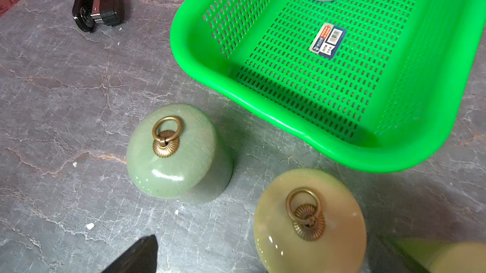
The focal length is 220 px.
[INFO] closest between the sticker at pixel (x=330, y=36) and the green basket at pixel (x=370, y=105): the green basket
